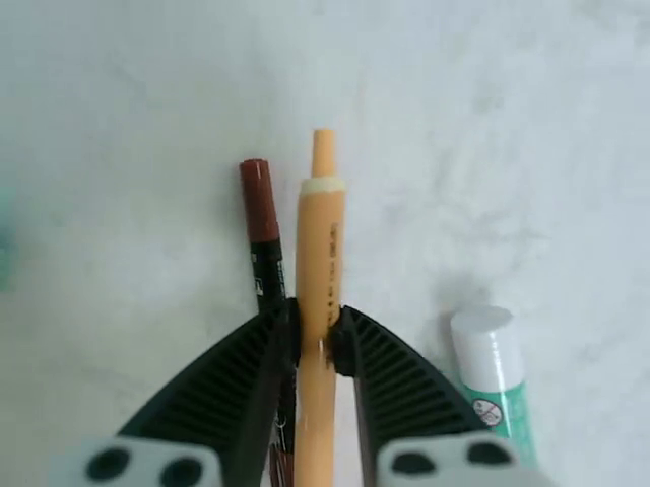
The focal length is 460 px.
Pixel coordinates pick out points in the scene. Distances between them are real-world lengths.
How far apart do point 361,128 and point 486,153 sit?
0.04 meters

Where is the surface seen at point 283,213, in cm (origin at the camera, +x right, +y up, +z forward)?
(-1.7, 1.0, 15.2)

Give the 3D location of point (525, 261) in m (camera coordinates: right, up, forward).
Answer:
(0.065, -0.006, 0.157)

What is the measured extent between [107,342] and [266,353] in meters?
0.09

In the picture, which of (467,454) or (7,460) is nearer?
(467,454)

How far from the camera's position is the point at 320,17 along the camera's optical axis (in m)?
0.14

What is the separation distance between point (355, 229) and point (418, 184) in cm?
2.6

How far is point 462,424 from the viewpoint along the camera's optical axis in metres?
0.09

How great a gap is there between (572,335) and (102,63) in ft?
0.59

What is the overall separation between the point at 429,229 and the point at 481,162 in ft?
0.09

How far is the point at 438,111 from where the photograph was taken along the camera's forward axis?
0.474ft

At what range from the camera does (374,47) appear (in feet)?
0.46

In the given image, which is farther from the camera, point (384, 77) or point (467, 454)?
point (384, 77)

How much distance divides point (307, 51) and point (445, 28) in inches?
1.66

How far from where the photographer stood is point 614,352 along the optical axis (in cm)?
16.6

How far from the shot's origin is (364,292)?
0.520 ft

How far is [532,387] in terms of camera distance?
6.66 inches

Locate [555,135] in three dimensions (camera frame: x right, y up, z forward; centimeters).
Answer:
(7.0, 3.5, 14.7)

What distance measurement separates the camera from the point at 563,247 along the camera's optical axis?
156mm

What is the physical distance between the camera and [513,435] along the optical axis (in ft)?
0.49
